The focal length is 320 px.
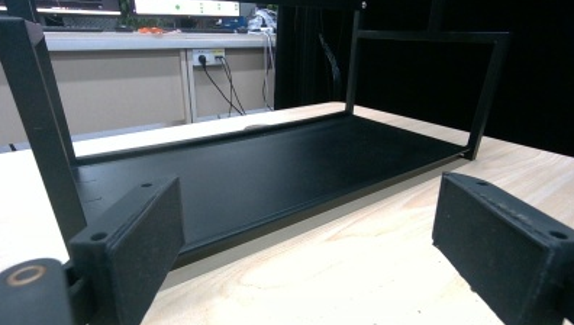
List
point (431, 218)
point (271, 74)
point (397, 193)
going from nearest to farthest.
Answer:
point (431, 218), point (397, 193), point (271, 74)

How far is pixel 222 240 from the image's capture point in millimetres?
193

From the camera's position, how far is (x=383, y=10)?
1.15 m

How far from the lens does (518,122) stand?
87.4 cm

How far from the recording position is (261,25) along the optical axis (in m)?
1.91

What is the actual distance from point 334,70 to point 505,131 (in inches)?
28.16

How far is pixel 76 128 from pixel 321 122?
125.1 cm

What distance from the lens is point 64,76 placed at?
1205mm

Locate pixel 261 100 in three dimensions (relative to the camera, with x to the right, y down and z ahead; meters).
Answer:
(-0.151, -0.365, 1.874)

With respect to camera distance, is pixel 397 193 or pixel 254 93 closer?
pixel 397 193

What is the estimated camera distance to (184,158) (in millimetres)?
309

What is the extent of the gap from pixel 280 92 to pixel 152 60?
0.60 m

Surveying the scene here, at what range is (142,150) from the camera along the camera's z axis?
307 millimetres

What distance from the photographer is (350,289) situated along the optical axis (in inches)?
6.93

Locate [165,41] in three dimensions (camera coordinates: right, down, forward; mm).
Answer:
(-536, -535, 1388)

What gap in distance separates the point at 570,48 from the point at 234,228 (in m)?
0.97

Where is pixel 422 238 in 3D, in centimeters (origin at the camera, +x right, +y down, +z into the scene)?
(9.6, 5.4, 22.3)

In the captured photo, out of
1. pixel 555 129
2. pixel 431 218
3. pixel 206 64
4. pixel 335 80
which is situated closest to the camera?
pixel 431 218

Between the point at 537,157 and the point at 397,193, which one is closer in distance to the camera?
the point at 397,193

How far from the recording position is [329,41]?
4.599ft

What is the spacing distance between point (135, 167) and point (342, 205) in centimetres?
18.9

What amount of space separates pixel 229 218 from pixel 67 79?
1.34 m

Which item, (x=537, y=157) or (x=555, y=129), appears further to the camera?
(x=555, y=129)
